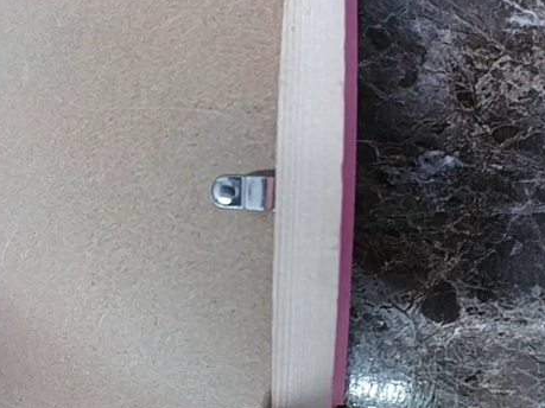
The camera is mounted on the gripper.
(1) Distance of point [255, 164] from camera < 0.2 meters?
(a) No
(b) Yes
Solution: b
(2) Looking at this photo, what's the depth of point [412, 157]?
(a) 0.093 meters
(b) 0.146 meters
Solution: b
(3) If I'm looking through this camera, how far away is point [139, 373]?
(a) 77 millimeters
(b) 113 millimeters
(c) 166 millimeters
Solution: b
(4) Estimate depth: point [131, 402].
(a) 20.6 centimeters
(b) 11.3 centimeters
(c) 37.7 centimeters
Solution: b
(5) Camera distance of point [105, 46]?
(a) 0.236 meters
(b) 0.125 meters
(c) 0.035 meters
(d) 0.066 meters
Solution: b
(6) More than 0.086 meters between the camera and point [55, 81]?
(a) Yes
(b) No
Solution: a
